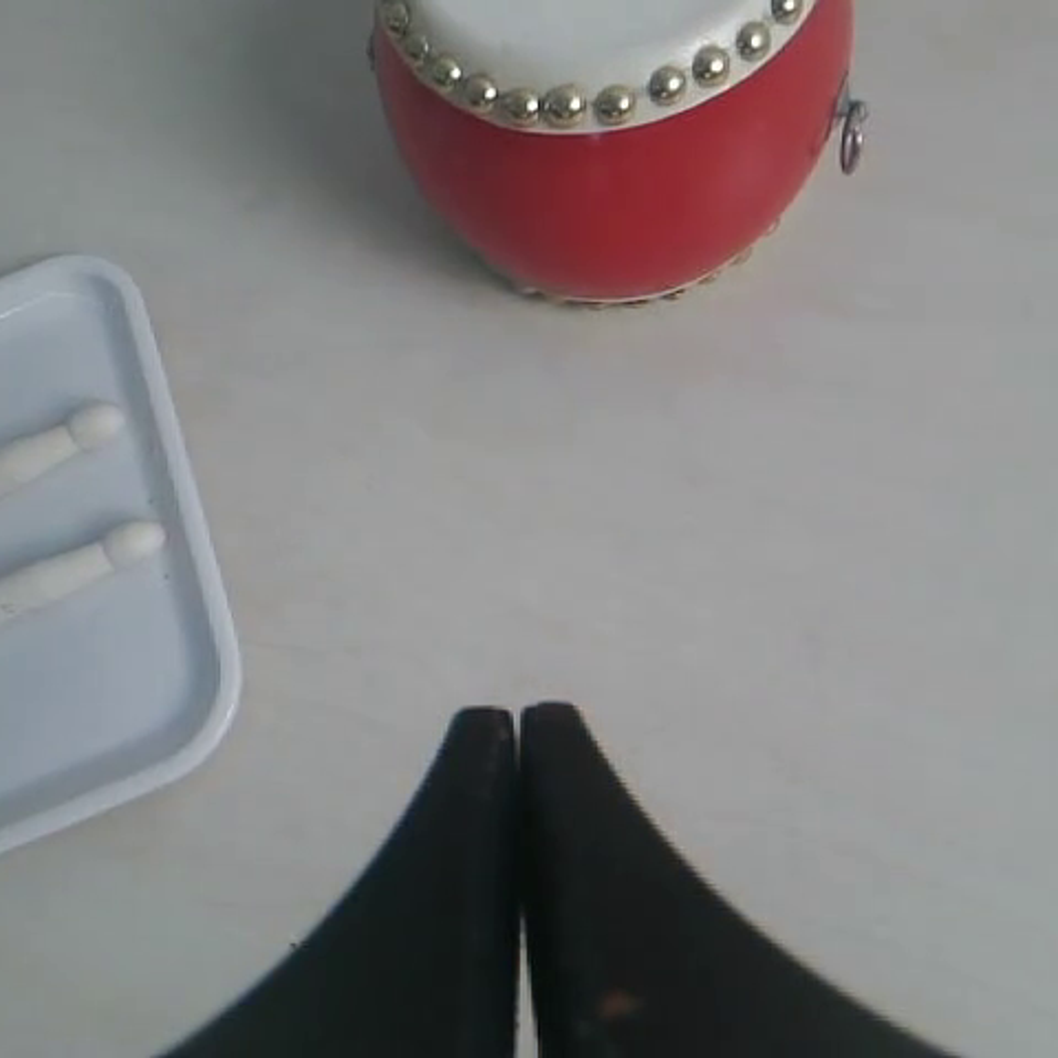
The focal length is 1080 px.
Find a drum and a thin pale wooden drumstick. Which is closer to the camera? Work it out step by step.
Drum: at (613, 148), depth ~ 27.6 cm
Thin pale wooden drumstick: at (9, 468), depth ~ 37.3 cm
Compare the depths: 27.6 < 37.3
Answer: drum
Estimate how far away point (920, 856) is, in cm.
28.7
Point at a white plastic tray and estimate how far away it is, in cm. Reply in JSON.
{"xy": [84, 706], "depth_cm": 34.0}
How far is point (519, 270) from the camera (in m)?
0.34
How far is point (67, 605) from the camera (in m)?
0.35
